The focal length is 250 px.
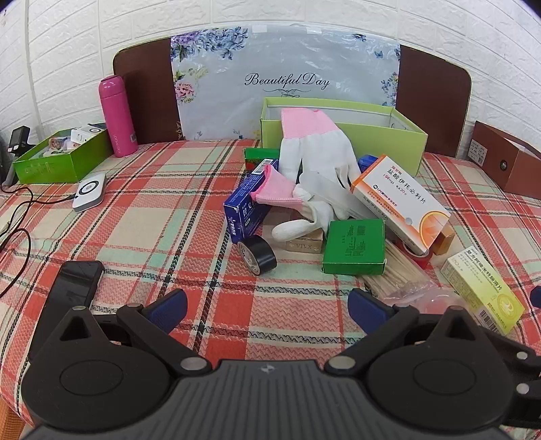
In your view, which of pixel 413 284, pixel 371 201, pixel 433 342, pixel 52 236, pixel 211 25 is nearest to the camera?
pixel 433 342

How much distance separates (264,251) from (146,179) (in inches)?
11.03

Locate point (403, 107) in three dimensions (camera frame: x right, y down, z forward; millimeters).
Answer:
(303, -270, 452)

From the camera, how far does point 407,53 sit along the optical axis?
372 millimetres

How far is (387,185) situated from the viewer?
0.859 feet

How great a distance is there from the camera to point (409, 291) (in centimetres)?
21.1

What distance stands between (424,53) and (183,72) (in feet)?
1.731

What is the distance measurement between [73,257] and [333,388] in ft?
1.113

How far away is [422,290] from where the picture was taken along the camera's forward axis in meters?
0.209

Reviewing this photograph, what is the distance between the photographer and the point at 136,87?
1.520 feet

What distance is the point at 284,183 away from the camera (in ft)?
0.954

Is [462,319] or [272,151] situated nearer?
[462,319]

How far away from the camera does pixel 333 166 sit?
0.306 meters

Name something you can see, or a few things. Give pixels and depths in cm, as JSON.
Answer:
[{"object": "pink bottle", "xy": [117, 115], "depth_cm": 44.6}, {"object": "green box", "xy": [353, 245], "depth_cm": 23.8}, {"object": "orange-and-white medicine box", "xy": [399, 200], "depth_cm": 25.4}, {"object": "black phone", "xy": [79, 278], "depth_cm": 22.6}, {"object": "blue box", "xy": [245, 210], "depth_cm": 26.2}, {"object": "black tape roll", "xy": [257, 254], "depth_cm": 23.6}]

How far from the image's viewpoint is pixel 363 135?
347mm

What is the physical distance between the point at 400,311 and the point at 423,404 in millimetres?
53

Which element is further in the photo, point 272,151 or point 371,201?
point 272,151

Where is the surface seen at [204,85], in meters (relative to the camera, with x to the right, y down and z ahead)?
(-0.133, -0.304, 0.457)
